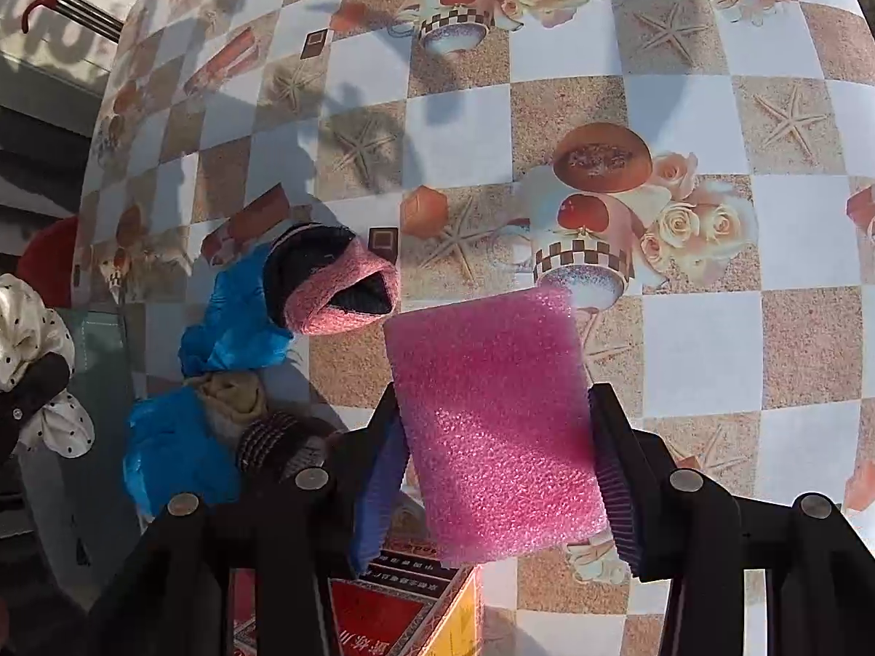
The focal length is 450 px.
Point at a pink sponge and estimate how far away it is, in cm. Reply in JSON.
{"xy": [489, 377], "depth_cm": 10.9}
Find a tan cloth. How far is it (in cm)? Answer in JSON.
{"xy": [230, 397], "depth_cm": 24.9}
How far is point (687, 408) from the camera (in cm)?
23.4
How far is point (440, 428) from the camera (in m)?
0.107
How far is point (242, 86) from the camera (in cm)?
32.6
